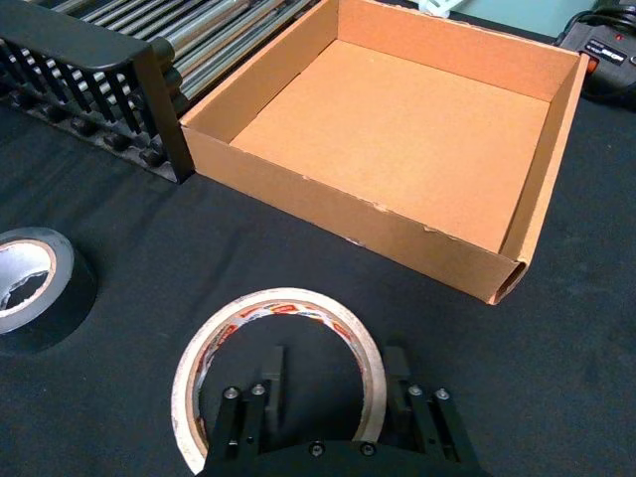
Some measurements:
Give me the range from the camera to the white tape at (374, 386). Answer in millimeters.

175 millimeters.

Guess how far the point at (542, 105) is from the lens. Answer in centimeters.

29.9 centimeters.

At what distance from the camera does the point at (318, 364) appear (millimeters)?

185 millimeters.

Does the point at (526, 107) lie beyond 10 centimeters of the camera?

Yes.

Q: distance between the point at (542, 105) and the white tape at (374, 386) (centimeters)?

25.7 centimeters.

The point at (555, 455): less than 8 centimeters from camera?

No.

